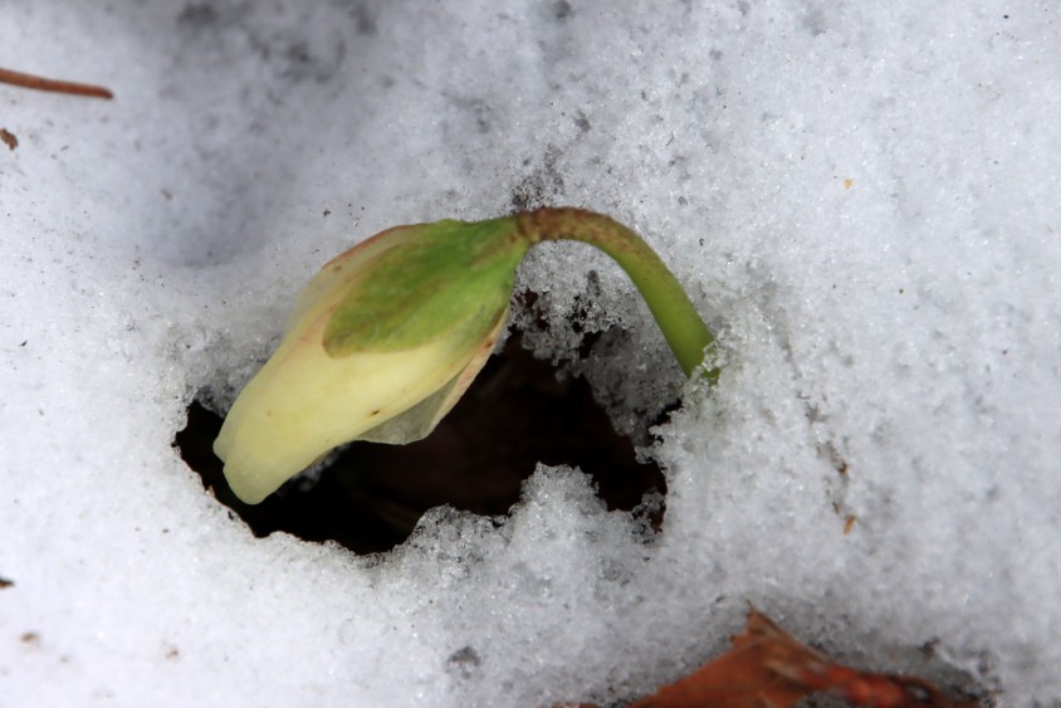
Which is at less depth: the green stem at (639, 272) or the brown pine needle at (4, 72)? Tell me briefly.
Should be the green stem.
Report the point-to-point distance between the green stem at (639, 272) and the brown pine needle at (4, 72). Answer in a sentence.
The distance is about 5.9 cm.
